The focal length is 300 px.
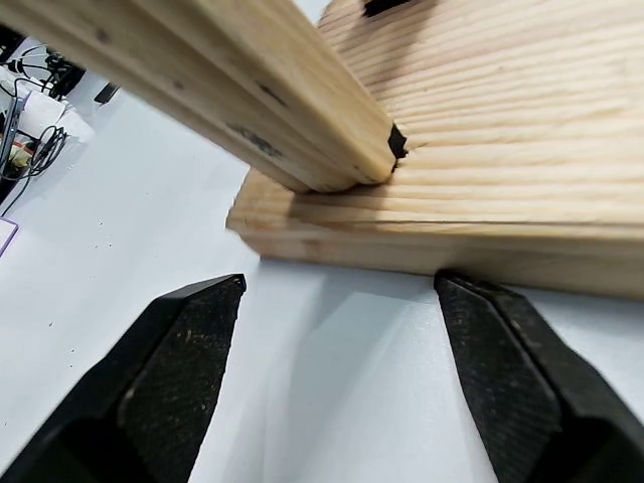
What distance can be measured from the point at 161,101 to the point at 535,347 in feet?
0.308

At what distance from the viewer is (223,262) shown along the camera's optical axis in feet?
0.529

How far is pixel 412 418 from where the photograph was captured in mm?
83

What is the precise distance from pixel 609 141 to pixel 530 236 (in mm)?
28

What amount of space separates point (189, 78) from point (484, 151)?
0.241ft

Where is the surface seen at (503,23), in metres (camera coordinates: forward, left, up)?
(0.101, -0.057, 0.079)

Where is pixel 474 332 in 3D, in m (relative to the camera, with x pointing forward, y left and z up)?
(0.071, -0.033, -0.017)

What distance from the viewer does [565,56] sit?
83mm

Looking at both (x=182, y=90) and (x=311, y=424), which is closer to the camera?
(x=182, y=90)

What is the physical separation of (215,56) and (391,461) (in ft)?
0.336

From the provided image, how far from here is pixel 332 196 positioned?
0.342 feet

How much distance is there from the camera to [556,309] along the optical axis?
3.09 inches

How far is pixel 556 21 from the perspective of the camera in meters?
0.090

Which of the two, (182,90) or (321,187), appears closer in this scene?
(182,90)

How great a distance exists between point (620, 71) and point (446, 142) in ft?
0.140

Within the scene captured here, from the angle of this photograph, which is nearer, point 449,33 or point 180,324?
point 180,324

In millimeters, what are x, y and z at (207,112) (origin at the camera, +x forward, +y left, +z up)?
(72, 29, 35)

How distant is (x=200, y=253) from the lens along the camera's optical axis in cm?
17.5

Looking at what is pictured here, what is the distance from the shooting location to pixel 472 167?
0.266ft

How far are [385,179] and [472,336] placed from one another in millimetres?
51

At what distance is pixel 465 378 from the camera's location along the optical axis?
0.251 ft
